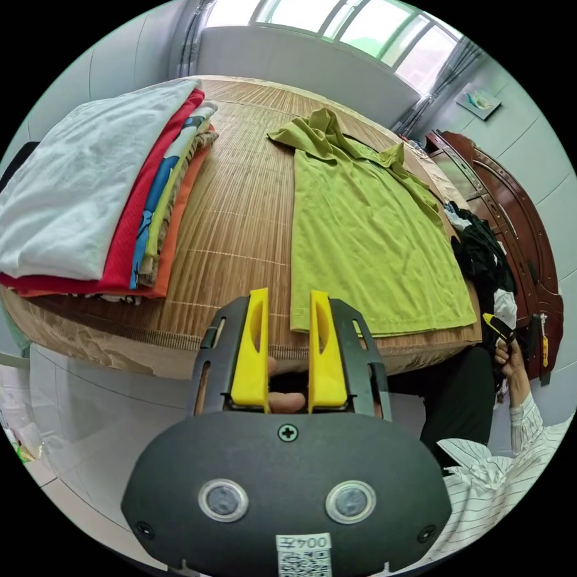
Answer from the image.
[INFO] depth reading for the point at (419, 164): 0.926 m
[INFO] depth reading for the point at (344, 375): 0.069 m
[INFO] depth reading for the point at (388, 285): 0.293 m
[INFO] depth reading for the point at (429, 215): 0.495 m
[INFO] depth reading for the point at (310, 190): 0.311 m
